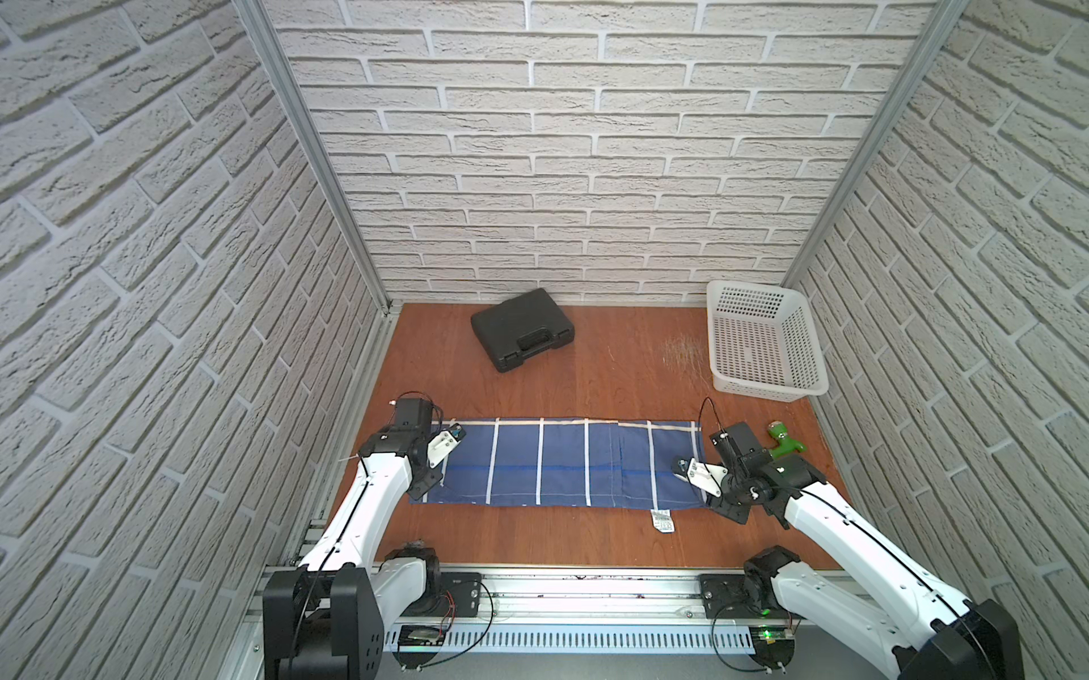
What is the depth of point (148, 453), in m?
0.55
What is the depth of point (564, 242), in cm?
110.7
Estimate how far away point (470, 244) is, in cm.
111.1
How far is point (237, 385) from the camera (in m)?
0.70
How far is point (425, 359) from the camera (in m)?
1.11
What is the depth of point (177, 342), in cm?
58.4
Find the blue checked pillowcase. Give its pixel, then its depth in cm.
(554, 462), 92.2 cm
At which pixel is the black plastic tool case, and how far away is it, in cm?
(520, 327), 113.2 cm
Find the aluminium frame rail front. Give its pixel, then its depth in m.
(478, 601), 0.746 m
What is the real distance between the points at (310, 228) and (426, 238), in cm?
27.1
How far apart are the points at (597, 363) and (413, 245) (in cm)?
59.1
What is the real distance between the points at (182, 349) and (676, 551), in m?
0.90
